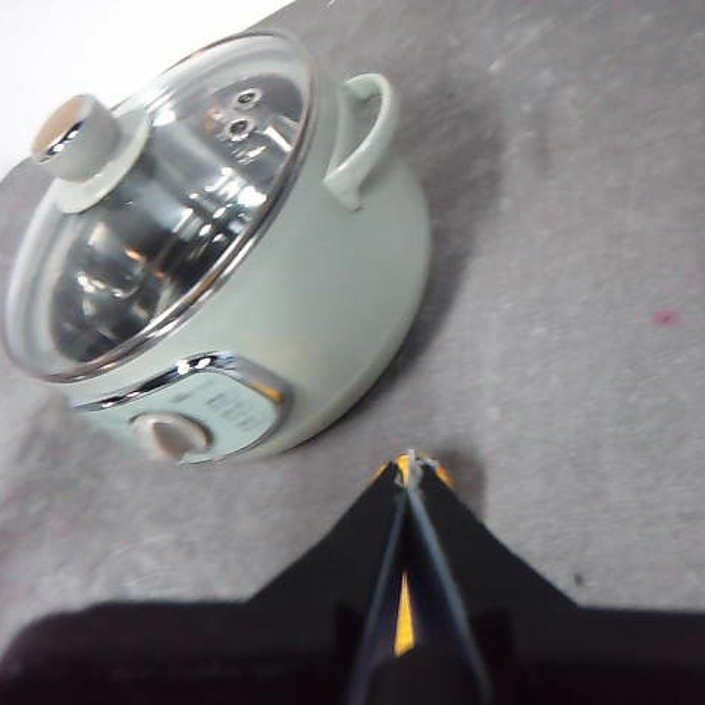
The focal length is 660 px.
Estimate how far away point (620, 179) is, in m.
0.384
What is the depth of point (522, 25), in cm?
50.6
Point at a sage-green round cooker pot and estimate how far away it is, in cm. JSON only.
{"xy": [218, 278], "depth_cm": 30.5}
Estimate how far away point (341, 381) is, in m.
0.365
